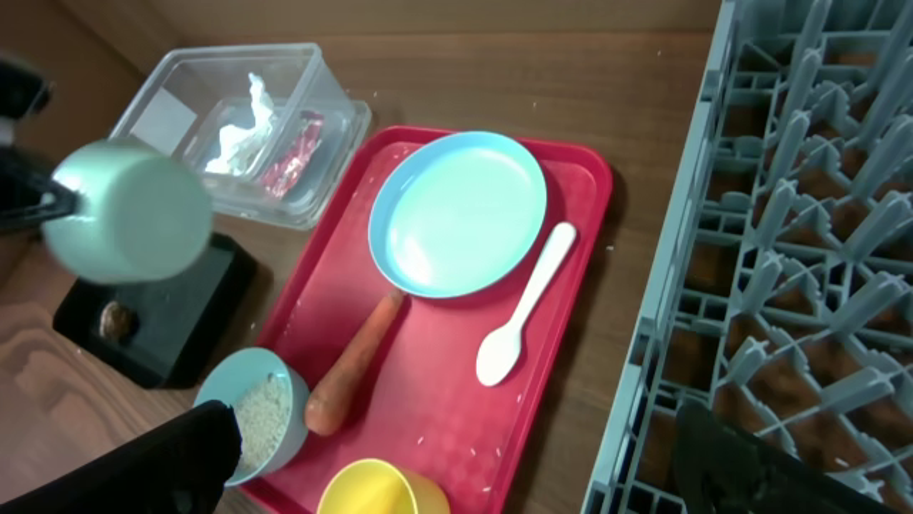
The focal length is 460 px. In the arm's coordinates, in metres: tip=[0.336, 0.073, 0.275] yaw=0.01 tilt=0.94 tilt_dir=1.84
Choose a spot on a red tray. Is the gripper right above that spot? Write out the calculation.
Red tray: pixel (430, 386)
Spot straight below the gripper: (583, 473)
Offset right in the picture ≈ -0.122 m
Offset up in the picture ≈ 0.070 m
Picture right, in the arm's axes = (cos(yaw), sin(yaw)) = (cos(0.01), sin(0.01)) = (1.000, 0.010)
Picture up, in the arm's axes = (-sin(yaw), cos(yaw)) = (-0.010, 1.000)
Move = offset right × picture right + offset up × picture up = -0.122 × (1.000, 0.010) + 0.070 × (-0.010, 1.000) = (-0.123, 0.069) m
Goal = tip + move = (0.336, 0.073) + (-0.123, 0.069) = (0.213, 0.142) m
Length of the move = √((-0.123)² + 0.069²) = 0.141 m
Lined up (within 0.02 m)? 0.141 ≥ 0.02, so no
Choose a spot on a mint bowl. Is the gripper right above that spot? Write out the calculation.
Mint bowl: pixel (126, 209)
Spot straight below the gripper: (583, 473)
Offset right in the picture ≈ -0.277 m
Offset up in the picture ≈ 0.166 m
Picture right, in the arm's axes = (cos(yaw), sin(yaw)) = (cos(0.01), sin(0.01)) = (1.000, 0.010)
Picture up, in the arm's axes = (-sin(yaw), cos(yaw)) = (-0.010, 1.000)
Move = offset right × picture right + offset up × picture up = -0.277 × (1.000, 0.010) + 0.166 × (-0.010, 1.000) = (-0.279, 0.163) m
Goal = tip + move = (0.336, 0.073) + (-0.279, 0.163) = (0.057, 0.236) m
Length of the move = √((-0.279)² + 0.163²) = 0.323 m
Lined up (within 0.02 m)? 0.323 ≥ 0.02, so no
